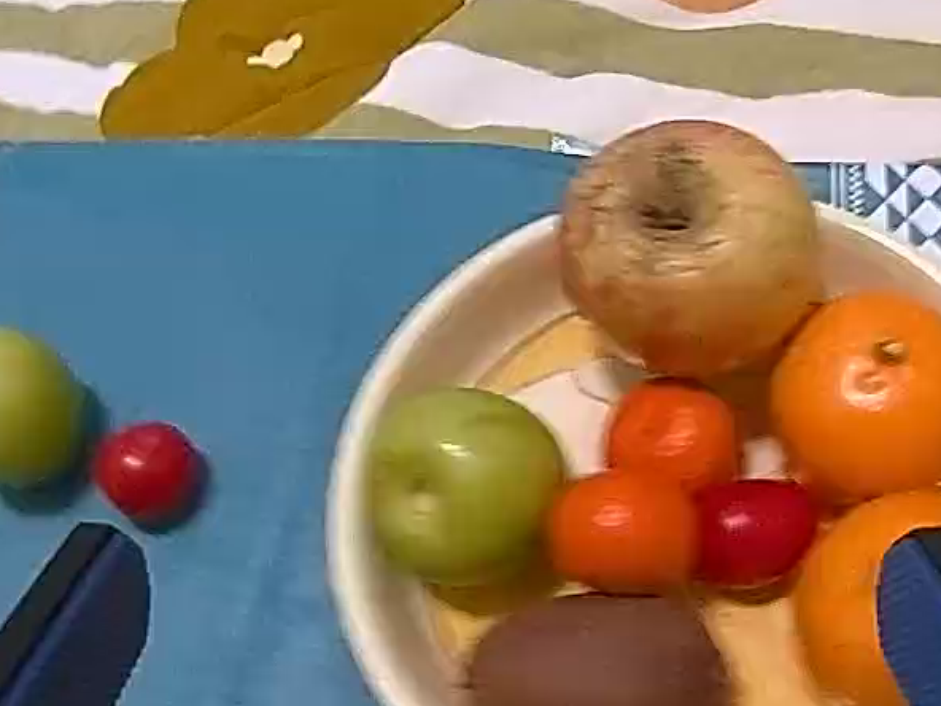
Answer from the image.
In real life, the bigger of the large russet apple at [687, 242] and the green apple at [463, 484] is the large russet apple.
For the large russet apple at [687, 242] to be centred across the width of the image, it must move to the left.
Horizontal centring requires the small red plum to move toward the right.
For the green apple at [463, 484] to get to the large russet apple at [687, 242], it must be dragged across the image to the right.
